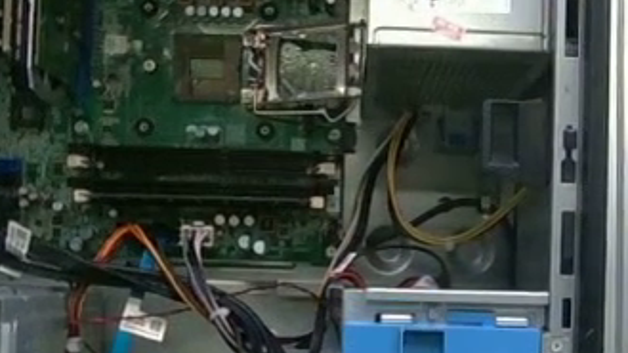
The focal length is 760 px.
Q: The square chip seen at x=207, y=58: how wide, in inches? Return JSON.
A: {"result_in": 1.6}
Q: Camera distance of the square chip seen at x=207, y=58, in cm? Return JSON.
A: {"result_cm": 46.5}
